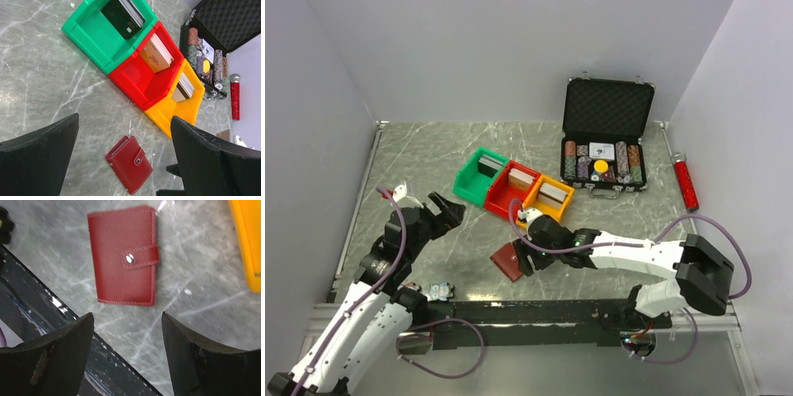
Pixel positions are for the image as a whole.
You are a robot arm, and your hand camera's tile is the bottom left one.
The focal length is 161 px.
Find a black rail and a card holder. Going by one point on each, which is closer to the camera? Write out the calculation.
Black rail: at (28, 294), depth ≈ 25.8 cm
Card holder: at (119, 253), depth ≈ 17.8 cm
Depths: 17.8 < 25.8
Closer to the camera: card holder
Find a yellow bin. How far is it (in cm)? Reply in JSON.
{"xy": [249, 240], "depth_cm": 12.6}
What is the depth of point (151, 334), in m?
0.212
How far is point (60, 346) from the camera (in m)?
0.083
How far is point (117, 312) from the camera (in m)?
0.219
